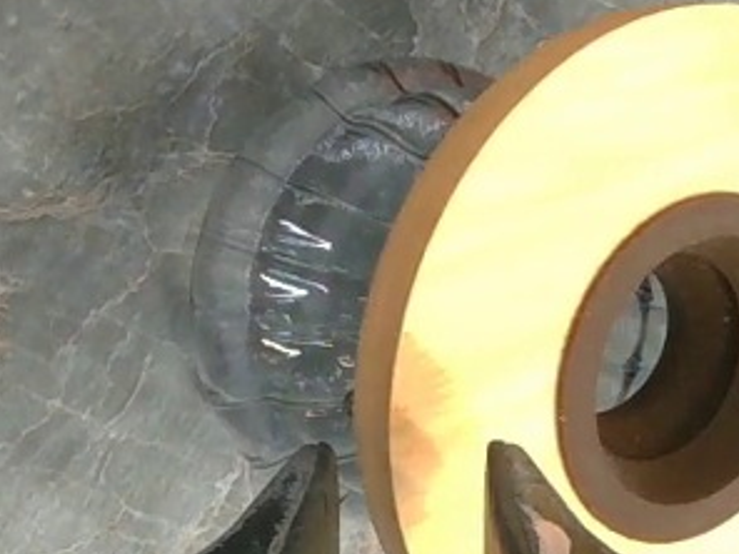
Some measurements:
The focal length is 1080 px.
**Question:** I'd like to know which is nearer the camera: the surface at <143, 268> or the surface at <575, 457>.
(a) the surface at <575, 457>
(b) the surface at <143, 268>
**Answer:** a

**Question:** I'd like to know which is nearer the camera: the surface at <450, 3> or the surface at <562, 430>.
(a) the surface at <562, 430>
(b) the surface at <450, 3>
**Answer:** a

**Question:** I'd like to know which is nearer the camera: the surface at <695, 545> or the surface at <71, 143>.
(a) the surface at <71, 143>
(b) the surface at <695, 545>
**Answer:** b

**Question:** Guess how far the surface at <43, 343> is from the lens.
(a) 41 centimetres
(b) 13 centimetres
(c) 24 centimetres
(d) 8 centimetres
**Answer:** c

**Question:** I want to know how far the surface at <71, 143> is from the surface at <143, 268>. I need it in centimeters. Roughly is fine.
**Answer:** 3 centimetres.

